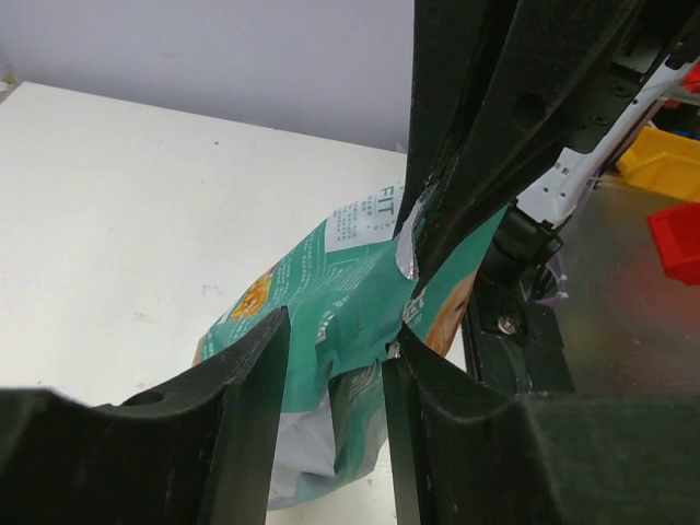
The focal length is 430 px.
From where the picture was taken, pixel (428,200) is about 132 mm away.
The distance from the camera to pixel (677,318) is 636 mm.
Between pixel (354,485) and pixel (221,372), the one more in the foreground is pixel (221,372).
